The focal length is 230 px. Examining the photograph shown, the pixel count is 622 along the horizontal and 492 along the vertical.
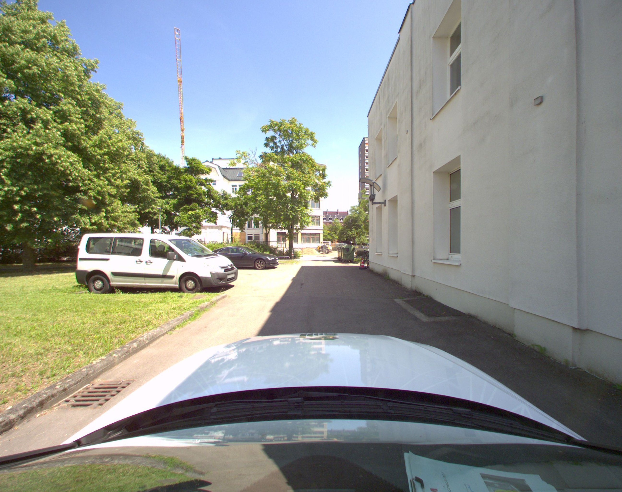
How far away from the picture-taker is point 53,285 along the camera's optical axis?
8280mm

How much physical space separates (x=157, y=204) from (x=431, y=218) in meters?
22.6

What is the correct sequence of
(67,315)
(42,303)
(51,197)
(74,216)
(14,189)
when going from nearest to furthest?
(67,315) → (42,303) → (14,189) → (51,197) → (74,216)

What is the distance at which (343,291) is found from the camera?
23.9 ft

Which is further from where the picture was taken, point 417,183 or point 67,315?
point 417,183

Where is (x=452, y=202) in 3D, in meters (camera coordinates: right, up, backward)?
(3.43, 1.04, -5.83)

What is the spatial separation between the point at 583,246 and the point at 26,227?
57.6ft

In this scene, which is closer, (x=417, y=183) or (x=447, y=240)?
(x=447, y=240)

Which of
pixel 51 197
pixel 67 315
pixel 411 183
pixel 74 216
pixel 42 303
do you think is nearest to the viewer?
pixel 67 315

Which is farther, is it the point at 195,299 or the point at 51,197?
the point at 51,197

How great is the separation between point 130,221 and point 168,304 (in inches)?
501

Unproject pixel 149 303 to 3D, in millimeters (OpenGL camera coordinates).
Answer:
(-3857, -1347, -5414)

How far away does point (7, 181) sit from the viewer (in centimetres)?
954

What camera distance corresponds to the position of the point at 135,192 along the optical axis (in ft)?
65.4

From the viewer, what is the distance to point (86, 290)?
725 cm

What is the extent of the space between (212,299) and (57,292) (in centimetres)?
500

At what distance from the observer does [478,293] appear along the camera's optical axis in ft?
14.3

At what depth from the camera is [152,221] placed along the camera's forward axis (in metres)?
21.2

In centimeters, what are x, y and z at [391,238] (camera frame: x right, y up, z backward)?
(320, 24, -980)

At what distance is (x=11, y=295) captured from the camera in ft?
20.7

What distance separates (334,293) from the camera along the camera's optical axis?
22.8ft

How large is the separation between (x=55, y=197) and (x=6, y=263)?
1486cm

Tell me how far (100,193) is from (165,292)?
31.8 feet
